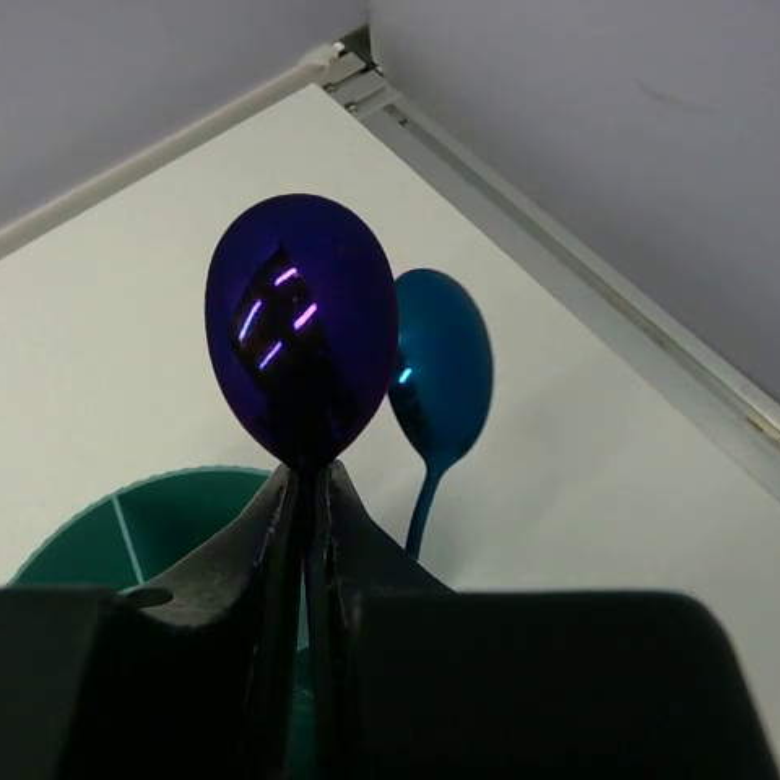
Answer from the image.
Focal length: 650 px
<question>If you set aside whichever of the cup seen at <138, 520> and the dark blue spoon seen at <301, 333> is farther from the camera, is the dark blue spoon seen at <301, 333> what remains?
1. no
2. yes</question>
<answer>2. yes</answer>
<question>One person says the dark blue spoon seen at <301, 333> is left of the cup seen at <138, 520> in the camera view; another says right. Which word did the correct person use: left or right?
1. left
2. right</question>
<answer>2. right</answer>
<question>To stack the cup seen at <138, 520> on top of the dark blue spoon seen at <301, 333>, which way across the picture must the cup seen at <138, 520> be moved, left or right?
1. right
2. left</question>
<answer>1. right</answer>
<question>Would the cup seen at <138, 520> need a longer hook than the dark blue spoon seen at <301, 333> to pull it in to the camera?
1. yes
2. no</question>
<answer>1. yes</answer>
